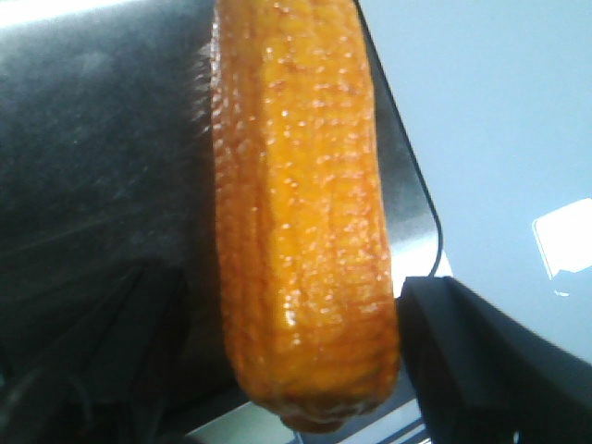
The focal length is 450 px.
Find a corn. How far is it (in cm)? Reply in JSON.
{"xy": [311, 337], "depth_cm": 9.7}
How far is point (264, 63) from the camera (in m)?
0.104
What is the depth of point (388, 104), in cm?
15.7
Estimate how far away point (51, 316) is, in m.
0.119
